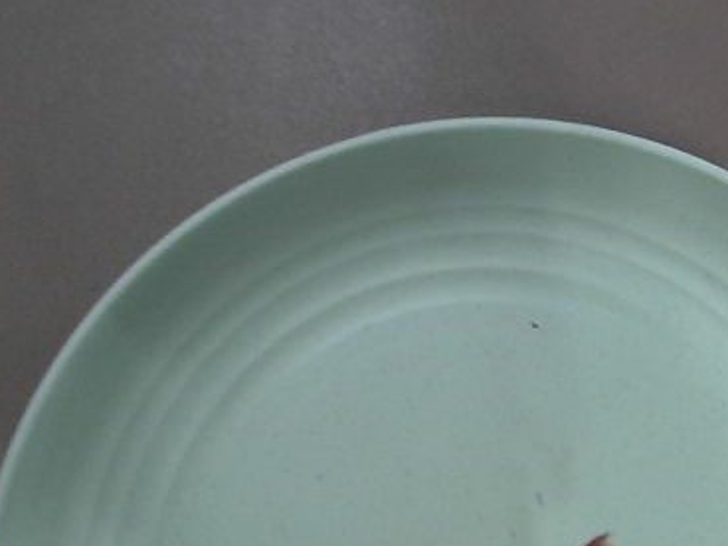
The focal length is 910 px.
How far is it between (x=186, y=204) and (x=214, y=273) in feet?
0.097

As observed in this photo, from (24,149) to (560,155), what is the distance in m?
0.138

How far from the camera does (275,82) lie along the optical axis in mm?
243

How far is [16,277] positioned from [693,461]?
17.7cm

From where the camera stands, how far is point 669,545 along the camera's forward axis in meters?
0.216

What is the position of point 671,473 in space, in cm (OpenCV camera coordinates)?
(7.5, 4.9, 21.8)

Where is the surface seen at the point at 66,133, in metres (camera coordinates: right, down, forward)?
(-0.078, -0.036, 0.243)

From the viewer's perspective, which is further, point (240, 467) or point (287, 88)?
point (287, 88)

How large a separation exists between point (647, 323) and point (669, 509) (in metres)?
0.046

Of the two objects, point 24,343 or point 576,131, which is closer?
point 576,131

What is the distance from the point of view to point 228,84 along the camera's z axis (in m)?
0.243

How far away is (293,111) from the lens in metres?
0.241

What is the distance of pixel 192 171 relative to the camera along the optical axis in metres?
0.240

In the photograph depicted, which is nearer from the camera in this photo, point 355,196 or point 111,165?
point 355,196

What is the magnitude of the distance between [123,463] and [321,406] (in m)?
0.049

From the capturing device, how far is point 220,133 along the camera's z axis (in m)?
0.241

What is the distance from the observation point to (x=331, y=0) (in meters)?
0.245

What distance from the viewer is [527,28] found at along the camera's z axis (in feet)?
0.793

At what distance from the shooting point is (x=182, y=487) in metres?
0.219

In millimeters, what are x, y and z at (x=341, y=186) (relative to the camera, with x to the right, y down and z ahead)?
(-5, -20, 218)

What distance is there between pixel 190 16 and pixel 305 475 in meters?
0.124
